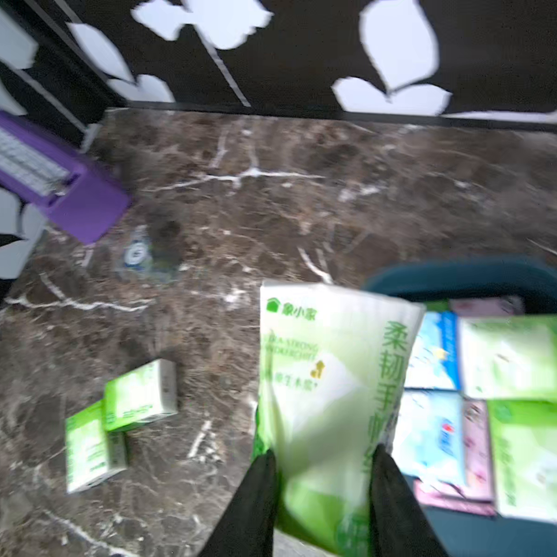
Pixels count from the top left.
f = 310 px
Operator: If the gripper is at the image centre, which way, left or right, must it move in the image to reach the box at 142,393?
A) left B) right
Robot: A) left
Operator: To drag the green pack at 522,352 away from the blue-and-white tissue pack at 432,370, should I pull it leftward in the picture?
A) no B) yes
Robot: A) no
Operator: Approaching the blue-and-white tissue pack at 432,370 to sweep it over to the green pack at 522,352: come at it from the left or right, in camera terms?
A) left B) right
Robot: A) left
Operator: If the hand sits mid-frame, which side of it, right or left, has more room to spare because of the box at 142,393?
A) left B) right
Robot: B) right
